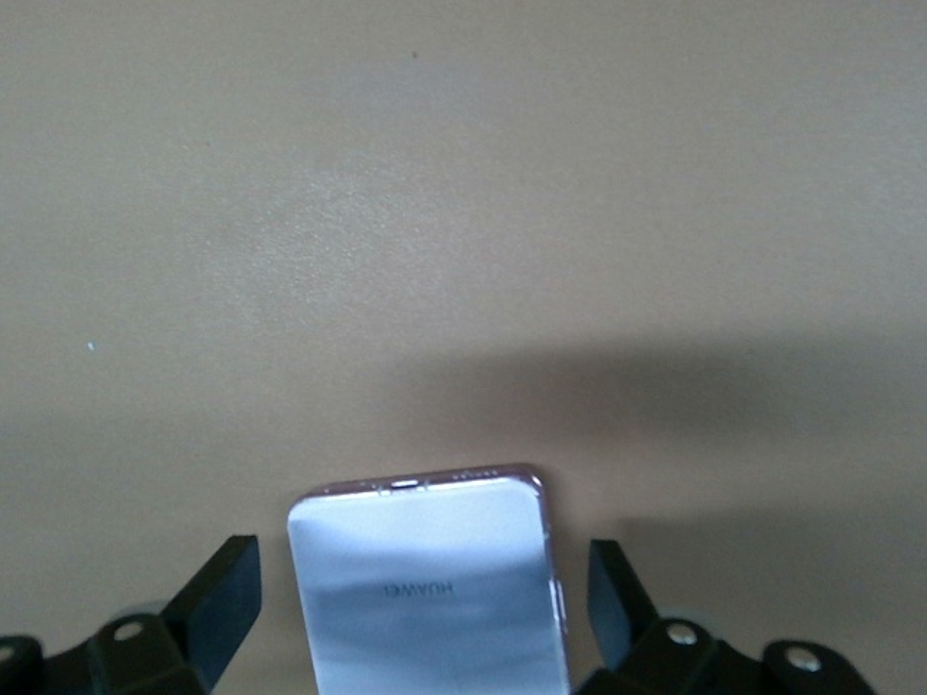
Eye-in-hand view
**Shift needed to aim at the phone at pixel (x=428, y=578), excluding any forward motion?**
left: 0 mm and down: 6 mm

